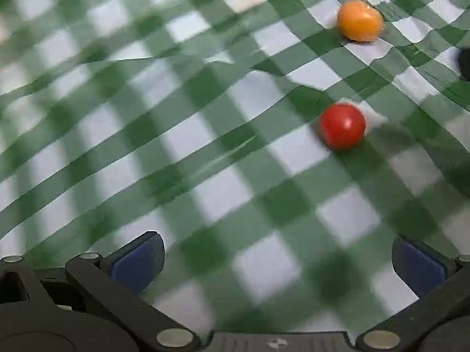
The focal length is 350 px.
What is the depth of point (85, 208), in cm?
22.1
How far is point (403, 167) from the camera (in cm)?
22.0
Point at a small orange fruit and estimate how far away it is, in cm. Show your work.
Position in the image: (360, 20)
Edges: (337, 9), (379, 35)
Apparent size = sqrt((379 - 337)^2 + (35 - 9)^2) = 49 px
Actual size: about 4.1 cm
Distance from the camera = focal length * actual size / apparent size = 350 * 4.1 / 49 = 29.3 cm
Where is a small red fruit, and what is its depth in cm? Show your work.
Position in the image: (342, 126)
Edges: (324, 143), (359, 108)
Apparent size = sqrt((359 - 324)^2 + (143 - 108)^2) = 49 px
Actual size: about 3.3 cm
Distance from the camera = focal length * actual size / apparent size = 350 * 3.3 / 49 = 23.6 cm
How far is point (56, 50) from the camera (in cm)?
27.3
